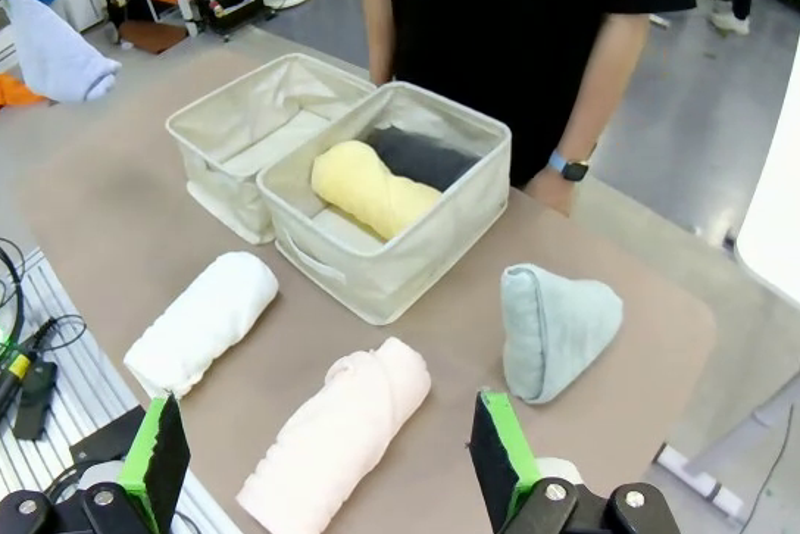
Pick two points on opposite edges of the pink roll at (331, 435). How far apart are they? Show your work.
True size ~ 9.8 cm
Edges: (299, 409), (374, 469)
Size in the image = sqrt((374 - 299)**2 + (469 - 409)**2) = 96 px
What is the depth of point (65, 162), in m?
1.011
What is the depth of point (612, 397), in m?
0.547
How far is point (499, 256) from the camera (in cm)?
70.0
